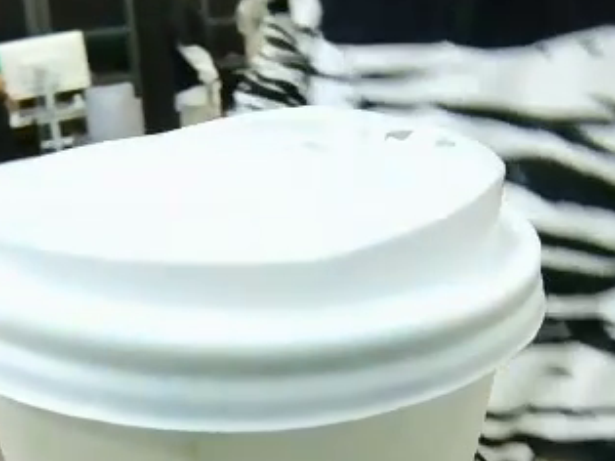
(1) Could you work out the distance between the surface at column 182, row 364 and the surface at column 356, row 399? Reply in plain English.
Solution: approx 16 millimeters
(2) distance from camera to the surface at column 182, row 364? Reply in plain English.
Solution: I'd estimate 62 millimeters.
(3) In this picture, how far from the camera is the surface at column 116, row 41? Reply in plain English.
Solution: Estimated at 6258 millimeters.
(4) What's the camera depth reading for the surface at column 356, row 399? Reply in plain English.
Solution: I'd estimate 65 millimeters.
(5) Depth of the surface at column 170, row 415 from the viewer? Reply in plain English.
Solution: Somewhere near 63 millimeters.
